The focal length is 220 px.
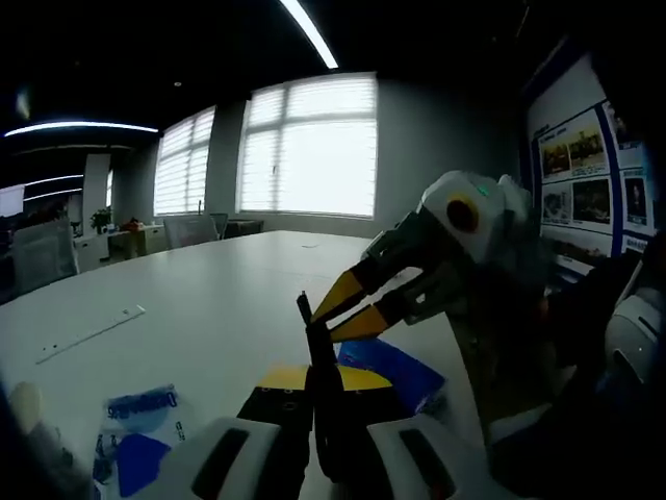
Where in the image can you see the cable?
(317, 365)

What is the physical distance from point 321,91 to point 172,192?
9.914ft

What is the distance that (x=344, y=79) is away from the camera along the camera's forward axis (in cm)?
195.2

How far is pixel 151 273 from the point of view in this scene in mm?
546

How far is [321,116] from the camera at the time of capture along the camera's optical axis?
84.19 inches

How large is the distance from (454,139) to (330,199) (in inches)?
59.14

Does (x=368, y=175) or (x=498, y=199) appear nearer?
(x=498, y=199)

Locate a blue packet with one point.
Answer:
(390,365)

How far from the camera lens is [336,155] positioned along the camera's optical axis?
2183 millimetres

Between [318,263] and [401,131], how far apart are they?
6.166ft

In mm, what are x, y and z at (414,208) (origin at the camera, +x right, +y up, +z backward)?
(819, 535, -1999)

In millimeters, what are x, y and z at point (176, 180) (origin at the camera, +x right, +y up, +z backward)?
(-2725, 1465, -2996)

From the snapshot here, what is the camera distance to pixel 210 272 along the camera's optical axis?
615 millimetres

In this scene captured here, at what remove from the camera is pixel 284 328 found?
35.0 cm

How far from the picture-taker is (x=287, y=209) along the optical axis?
247.4 centimetres

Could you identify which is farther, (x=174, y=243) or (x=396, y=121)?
(x=396, y=121)

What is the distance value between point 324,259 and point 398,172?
156.8cm

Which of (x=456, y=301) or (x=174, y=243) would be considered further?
(x=174, y=243)

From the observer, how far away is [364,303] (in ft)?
1.561
